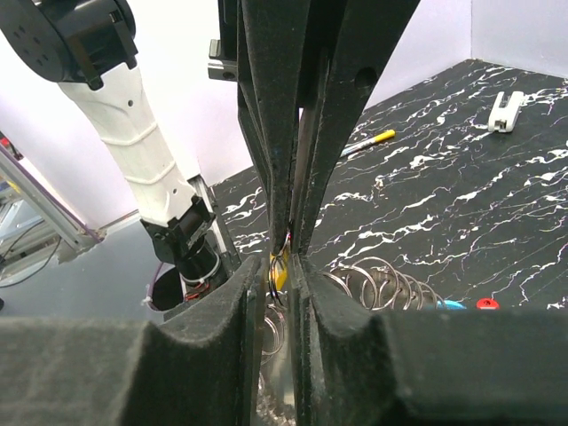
Depth estimate for the spot at <546, 340>, please.

3.3 centimetres.

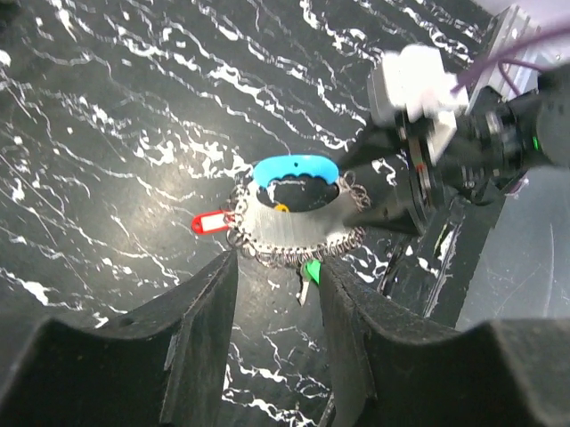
Depth estimate for the spot at <190, 191>, please.

40.1 centimetres.

